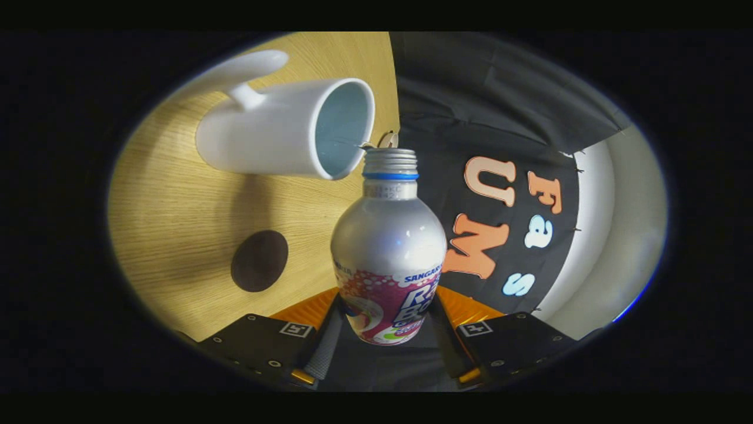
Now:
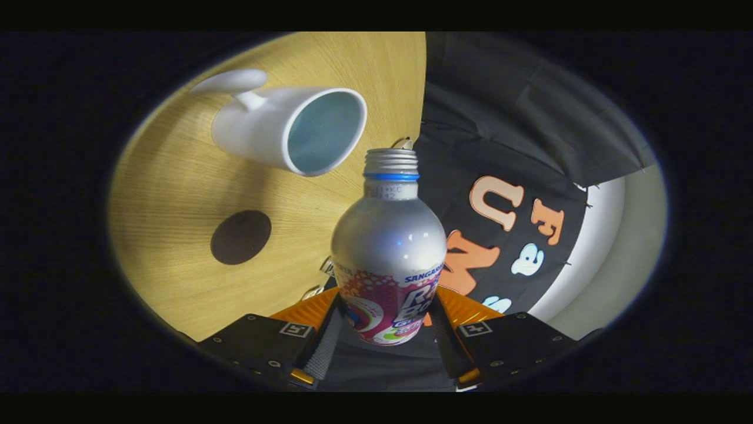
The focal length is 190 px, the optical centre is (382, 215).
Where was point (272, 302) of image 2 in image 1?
hidden
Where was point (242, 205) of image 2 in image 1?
[253, 227]
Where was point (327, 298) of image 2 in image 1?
on the gripper
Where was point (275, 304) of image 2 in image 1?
hidden
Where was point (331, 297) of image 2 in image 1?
on the gripper
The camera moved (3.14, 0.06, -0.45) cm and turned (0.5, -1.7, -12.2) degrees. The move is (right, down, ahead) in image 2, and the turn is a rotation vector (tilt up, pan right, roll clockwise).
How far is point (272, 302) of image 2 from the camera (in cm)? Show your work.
In image 1: hidden, so can't triangulate
Depth by eye ~ 32.4 cm
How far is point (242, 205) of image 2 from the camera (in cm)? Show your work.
In image 1: (253, 227)
Lens distortion: too large to triangulate
Depth by eye ~ 17.9 cm
